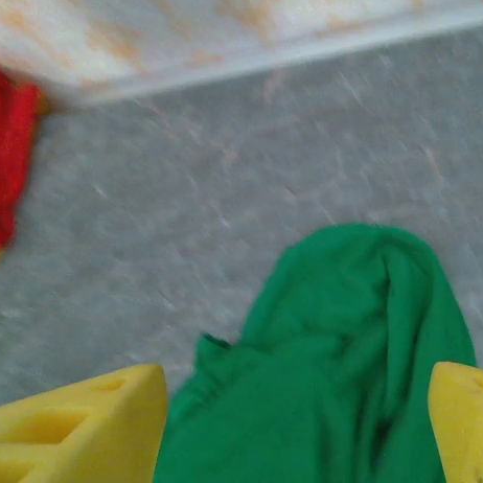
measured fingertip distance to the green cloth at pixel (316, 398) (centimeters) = 15.8
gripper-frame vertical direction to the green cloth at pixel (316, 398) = down
